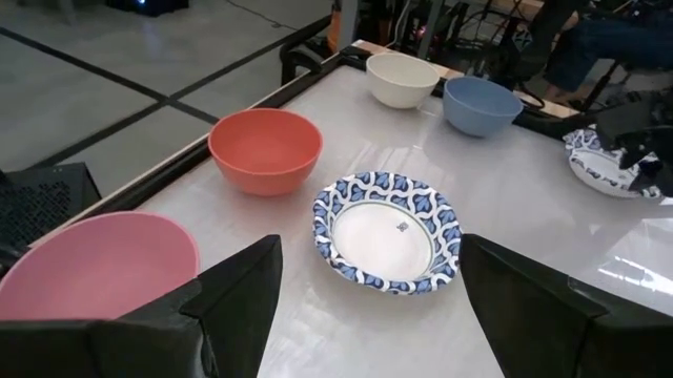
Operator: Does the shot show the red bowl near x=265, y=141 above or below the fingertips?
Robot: above
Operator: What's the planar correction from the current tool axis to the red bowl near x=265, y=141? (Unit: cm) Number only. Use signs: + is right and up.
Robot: [-12.5, -5.1]
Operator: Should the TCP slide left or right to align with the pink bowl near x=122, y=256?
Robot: left
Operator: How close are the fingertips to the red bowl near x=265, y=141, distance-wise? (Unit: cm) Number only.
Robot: 44.2
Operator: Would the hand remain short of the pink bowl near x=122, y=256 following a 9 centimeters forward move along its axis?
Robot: yes
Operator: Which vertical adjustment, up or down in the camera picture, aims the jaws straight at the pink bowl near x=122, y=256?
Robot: down
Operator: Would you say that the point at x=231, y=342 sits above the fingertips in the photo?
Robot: no
